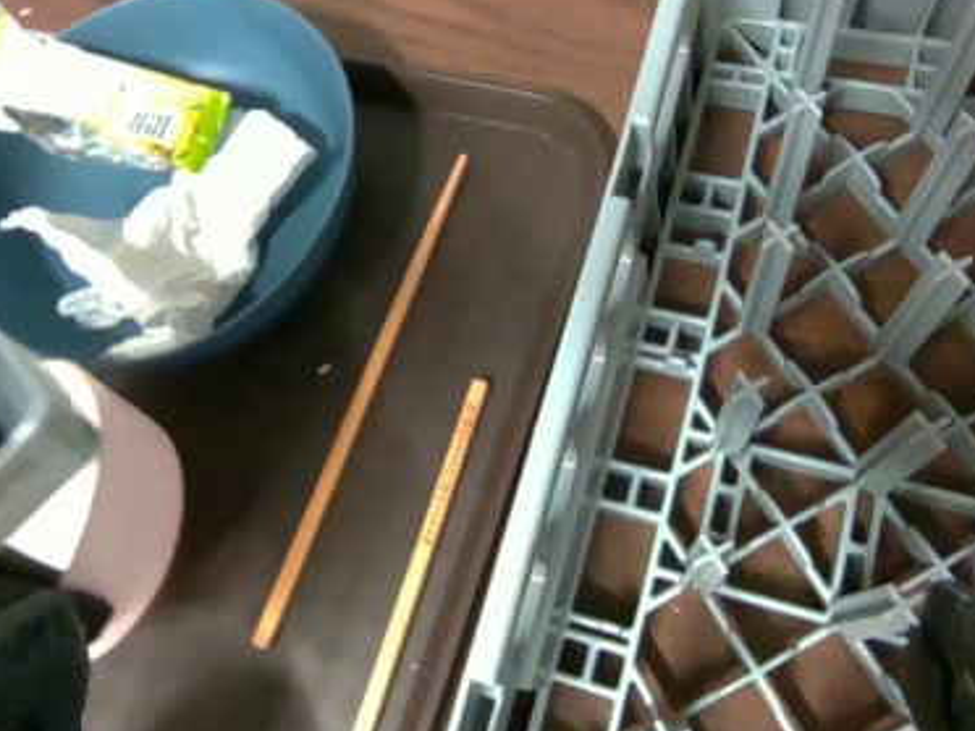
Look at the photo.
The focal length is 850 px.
range to the wooden chopstick seen at 284,590 from gripper tips (metres) = 0.279
jaw alignment to the dark blue plate seen at 224,37 (metres; count right and up as positive) = [-0.133, 0.037]
gripper approach offset of the dark blue plate seen at 224,37 (metres) = 0.381
